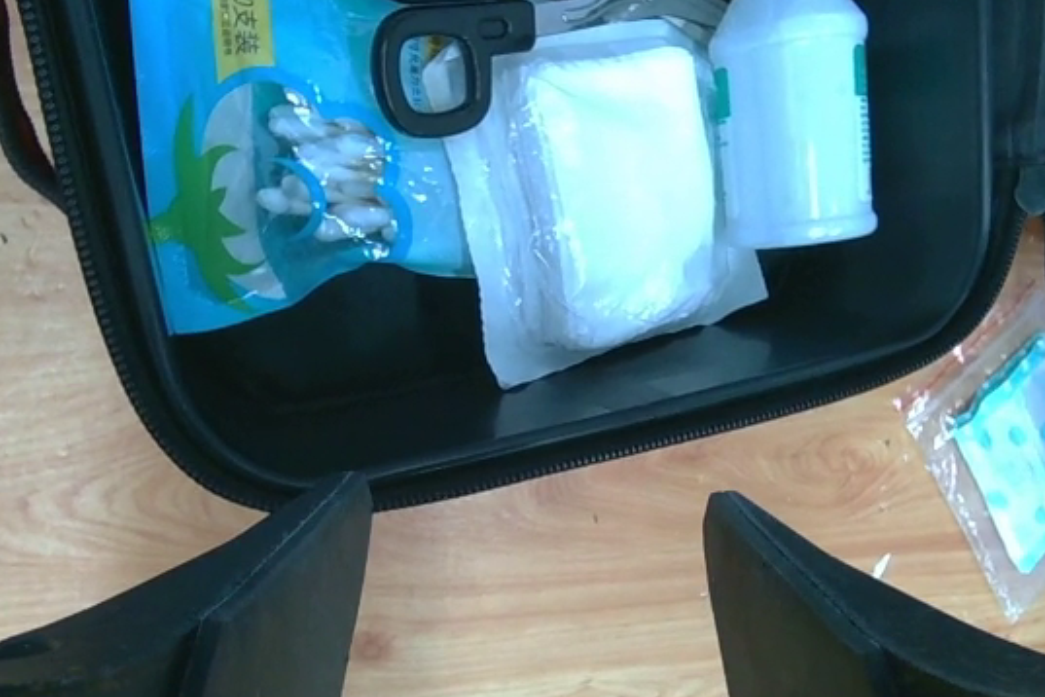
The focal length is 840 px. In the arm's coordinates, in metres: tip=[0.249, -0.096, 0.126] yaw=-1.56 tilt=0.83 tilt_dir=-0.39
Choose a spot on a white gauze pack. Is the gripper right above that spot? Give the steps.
White gauze pack: at (586, 164)
Going straight down, the gripper lands at: (475, 461)
Gap right in the picture ≈ 0.045 m
Gap up in the picture ≈ 0.070 m
Picture right, in the arm's axes = (cos(yaw), sin(yaw)) = (cos(-1.56), sin(-1.56)) = (0.011, -1.000)
Picture up, in the arm's axes = (-sin(yaw), cos(yaw)) = (1.000, 0.011)
Move = gap right · picture right + gap up · picture up = 0.045 · (0.011, -1.000) + 0.070 · (1.000, 0.011) = (0.070, -0.044) m
Goal = tip + move = (0.249, -0.096) + (0.070, -0.044) = (0.319, -0.140) m
Distance to move = √(0.070² + (-0.044)²) = 0.083 m
Lined up (within 0.02 m)? 0.083 ≥ 0.02, so no
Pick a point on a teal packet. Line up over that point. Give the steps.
Teal packet: at (294, 193)
Going straight down, the gripper lands at: (475, 461)
Gap right in the picture ≈ -0.030 m
Gap up in the picture ≈ 0.058 m
Picture right, in the arm's axes = (cos(yaw), sin(yaw)) = (cos(-1.56), sin(-1.56)) = (0.011, -1.000)
Picture up, in the arm's axes = (-sin(yaw), cos(yaw)) = (1.000, 0.011)
Move = gap right · picture right + gap up · picture up = -0.030 · (0.011, -1.000) + 0.058 · (1.000, 0.011) = (0.058, 0.031) m
Goal = tip + move = (0.249, -0.096) + (0.058, 0.031) = (0.307, -0.065) m
Distance to move = √(0.058² + 0.031²) = 0.066 m
Lined up before moving (within 0.02 m)? 0.066 ≥ 0.02, so no
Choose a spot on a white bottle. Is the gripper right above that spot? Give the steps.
White bottle: at (787, 47)
Going straight down, the gripper lands at: (475, 461)
Gap right in the picture ≈ 0.102 m
Gap up in the picture ≈ 0.104 m
Picture right, in the arm's axes = (cos(yaw), sin(yaw)) = (cos(-1.56), sin(-1.56)) = (0.011, -1.000)
Picture up, in the arm's axes = (-sin(yaw), cos(yaw)) = (1.000, 0.011)
Move = gap right · picture right + gap up · picture up = 0.102 · (0.011, -1.000) + 0.104 · (1.000, 0.011) = (0.105, -0.101) m
Goal = tip + move = (0.249, -0.096) + (0.105, -0.101) = (0.354, -0.197) m
Distance to move = √(0.105² + (-0.101)²) = 0.146 m
Lined up (within 0.02 m)? 0.146 ≥ 0.02, so no
